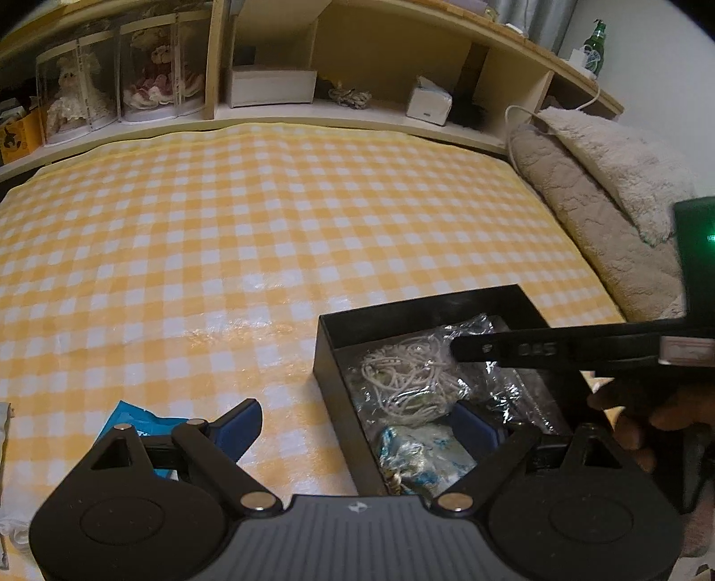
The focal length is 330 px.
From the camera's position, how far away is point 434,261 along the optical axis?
0.376 m

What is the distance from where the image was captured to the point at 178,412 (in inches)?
8.64

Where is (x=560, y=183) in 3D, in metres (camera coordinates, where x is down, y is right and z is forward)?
(-0.285, 0.402, 0.527)

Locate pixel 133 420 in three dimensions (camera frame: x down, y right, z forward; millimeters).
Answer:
(68, -163, 195)

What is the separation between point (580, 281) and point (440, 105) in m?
0.473

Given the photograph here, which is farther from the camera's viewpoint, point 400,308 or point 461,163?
point 461,163

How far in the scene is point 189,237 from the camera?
0.316 metres

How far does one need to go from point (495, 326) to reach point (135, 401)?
12.92 inches

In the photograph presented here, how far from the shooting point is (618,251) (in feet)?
1.422

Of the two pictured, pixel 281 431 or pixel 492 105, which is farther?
pixel 492 105

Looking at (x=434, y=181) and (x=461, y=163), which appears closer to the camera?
(x=434, y=181)

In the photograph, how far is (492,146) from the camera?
64.6 cm

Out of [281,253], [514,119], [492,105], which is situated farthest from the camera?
[492,105]

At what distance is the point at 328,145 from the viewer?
48.9 centimetres

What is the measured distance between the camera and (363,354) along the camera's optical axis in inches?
10.18

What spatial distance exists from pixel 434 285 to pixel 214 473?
1.042 ft

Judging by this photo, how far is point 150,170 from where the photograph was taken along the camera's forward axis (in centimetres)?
36.9

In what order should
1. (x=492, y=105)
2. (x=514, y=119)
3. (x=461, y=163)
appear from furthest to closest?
(x=492, y=105), (x=514, y=119), (x=461, y=163)

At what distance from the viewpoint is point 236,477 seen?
0.068m

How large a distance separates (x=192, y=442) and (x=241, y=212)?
0.335 m

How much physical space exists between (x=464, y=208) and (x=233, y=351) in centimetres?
39.1

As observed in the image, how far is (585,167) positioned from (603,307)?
12.68 inches

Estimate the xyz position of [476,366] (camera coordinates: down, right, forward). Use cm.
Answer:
(3.3, 9.7, 25.9)
